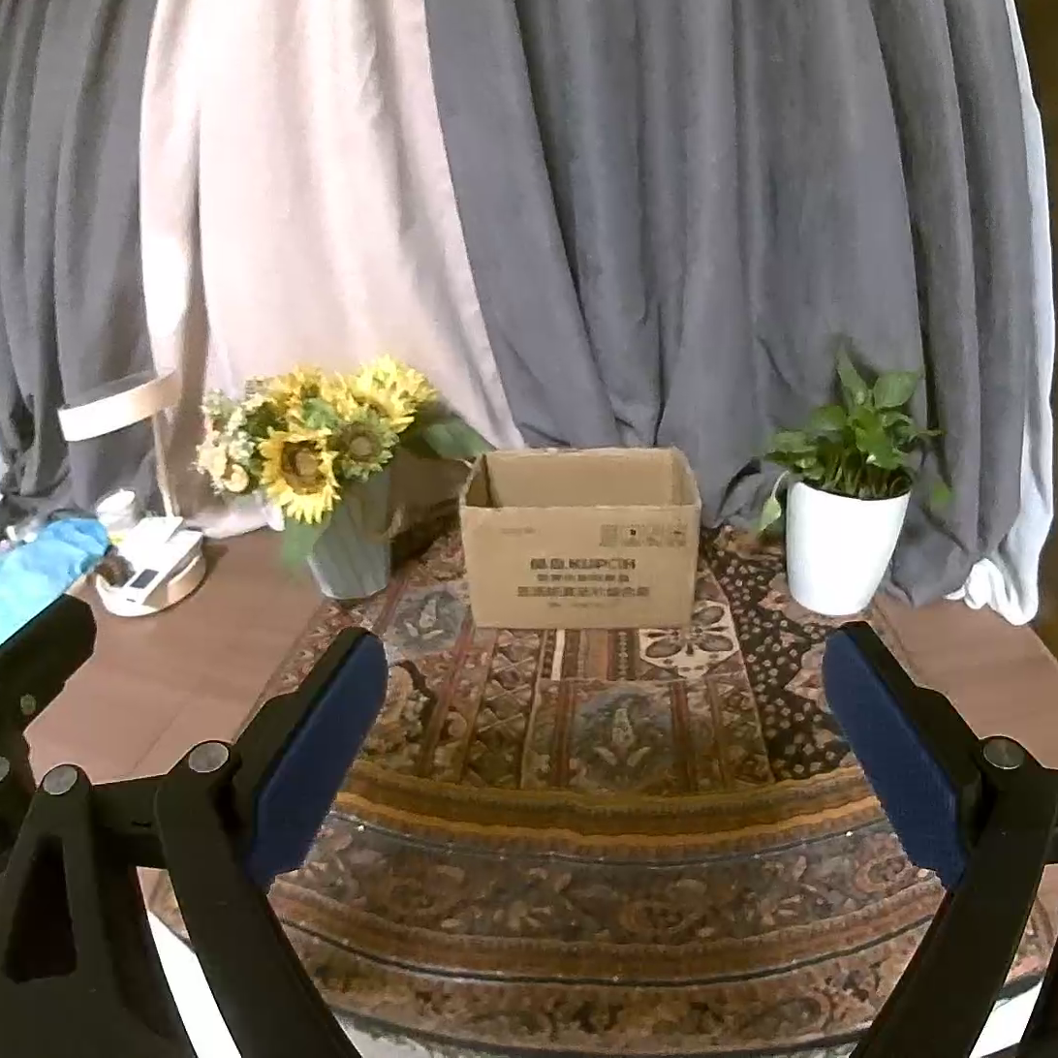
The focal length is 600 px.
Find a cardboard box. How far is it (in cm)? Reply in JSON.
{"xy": [574, 540], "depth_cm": 56.4}
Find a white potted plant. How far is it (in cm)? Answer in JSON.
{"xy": [854, 460], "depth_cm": 59.9}
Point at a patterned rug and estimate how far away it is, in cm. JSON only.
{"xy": [584, 841], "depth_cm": 37.3}
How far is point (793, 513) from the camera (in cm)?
61.9
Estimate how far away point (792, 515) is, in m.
0.62
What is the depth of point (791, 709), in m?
0.49
